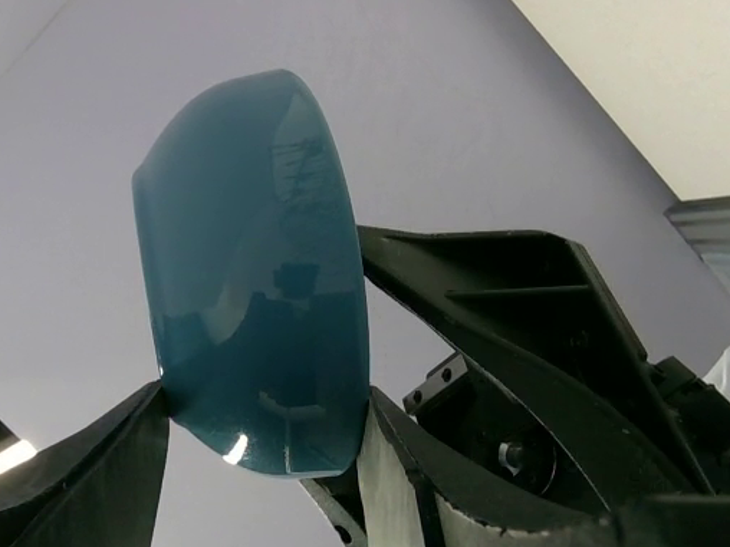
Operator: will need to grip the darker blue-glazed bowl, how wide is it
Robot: 4.8 cm
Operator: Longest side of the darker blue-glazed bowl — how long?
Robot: 9.1 cm
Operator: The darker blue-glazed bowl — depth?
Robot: 11.6 cm
